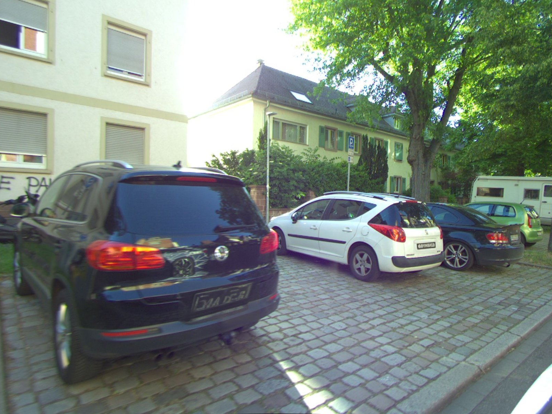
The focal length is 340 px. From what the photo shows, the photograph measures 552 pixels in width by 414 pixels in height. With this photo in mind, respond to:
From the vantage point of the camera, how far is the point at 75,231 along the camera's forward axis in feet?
8.84

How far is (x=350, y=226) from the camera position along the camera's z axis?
626 cm

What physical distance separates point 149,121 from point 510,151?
2501cm

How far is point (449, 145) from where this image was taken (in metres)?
29.7

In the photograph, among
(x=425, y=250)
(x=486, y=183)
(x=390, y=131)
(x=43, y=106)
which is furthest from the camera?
(x=390, y=131)

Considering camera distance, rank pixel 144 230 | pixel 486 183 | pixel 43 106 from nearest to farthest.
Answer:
pixel 144 230 → pixel 43 106 → pixel 486 183

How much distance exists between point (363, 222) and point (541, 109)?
7.96m

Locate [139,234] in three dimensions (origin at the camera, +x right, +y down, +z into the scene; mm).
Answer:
(-914, 179, 2303)

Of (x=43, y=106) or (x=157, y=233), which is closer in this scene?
(x=157, y=233)

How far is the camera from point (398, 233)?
557 centimetres

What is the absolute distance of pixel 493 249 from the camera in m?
6.81

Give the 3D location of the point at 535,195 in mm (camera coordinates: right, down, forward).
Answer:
(15203, -665, 19900)

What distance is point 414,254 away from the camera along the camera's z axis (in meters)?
5.67

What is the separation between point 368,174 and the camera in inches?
776

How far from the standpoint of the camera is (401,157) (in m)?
28.6

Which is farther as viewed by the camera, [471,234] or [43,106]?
[43,106]

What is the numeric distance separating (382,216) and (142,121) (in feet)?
28.9

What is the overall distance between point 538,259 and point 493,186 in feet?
48.3

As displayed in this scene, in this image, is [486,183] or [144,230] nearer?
[144,230]

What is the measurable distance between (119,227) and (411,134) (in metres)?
16.9

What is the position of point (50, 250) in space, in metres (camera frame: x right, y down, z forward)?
(-2.57, 0.47, 3.93)

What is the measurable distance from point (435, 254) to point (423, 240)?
37 cm

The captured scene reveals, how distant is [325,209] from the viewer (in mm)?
6900
